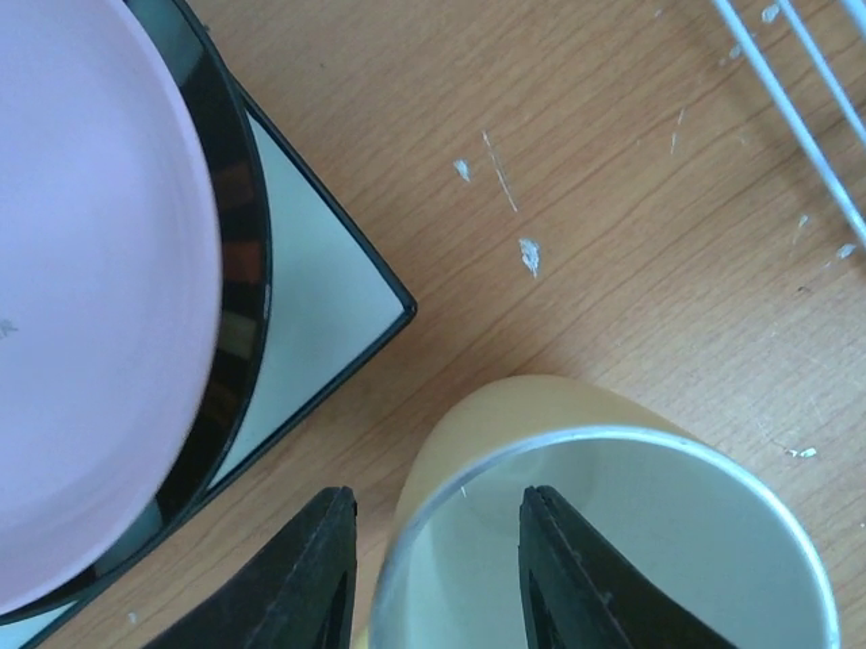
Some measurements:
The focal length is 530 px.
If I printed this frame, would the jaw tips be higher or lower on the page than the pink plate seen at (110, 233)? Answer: lower
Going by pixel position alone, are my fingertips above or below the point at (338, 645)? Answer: above
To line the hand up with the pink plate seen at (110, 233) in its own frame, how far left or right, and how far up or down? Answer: left 3.8 in and up 1.3 in
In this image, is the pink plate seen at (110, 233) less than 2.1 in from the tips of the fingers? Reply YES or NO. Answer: NO
